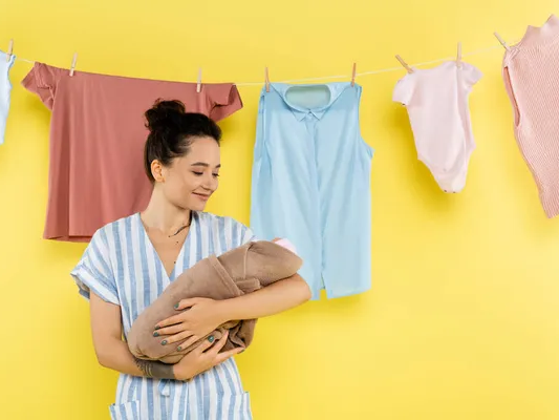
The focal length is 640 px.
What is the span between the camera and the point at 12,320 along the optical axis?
7.09 feet

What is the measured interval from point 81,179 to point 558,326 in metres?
1.76

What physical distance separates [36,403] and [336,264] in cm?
111

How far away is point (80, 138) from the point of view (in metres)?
2.11

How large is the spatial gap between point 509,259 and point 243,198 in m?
1.00

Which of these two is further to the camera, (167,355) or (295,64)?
(295,64)

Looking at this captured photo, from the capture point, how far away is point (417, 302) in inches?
93.6

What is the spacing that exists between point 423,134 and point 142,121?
96 cm

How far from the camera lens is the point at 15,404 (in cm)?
213

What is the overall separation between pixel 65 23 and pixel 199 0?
1.63 ft

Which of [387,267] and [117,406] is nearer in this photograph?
[117,406]

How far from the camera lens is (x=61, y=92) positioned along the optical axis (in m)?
2.10

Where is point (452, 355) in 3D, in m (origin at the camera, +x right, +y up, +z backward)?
(0.63, -0.53, -2.36)

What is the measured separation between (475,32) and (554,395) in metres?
1.37

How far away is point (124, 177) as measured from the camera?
2.13 meters

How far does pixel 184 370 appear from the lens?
1331 mm

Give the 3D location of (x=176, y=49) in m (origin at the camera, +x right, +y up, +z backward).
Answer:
(-0.38, 0.59, -2.38)

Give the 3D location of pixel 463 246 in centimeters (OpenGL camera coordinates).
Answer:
(68, -13, -239)

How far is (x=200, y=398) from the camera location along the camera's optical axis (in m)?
1.40

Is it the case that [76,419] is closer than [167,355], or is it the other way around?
[167,355]

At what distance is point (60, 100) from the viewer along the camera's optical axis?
210 cm
